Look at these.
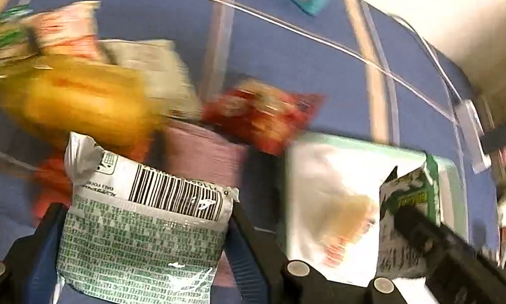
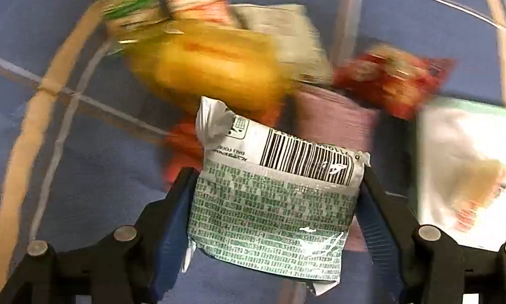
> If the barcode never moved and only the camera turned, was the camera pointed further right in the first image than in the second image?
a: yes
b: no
a
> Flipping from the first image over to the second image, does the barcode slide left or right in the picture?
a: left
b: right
b
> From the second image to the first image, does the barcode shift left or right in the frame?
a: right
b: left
b
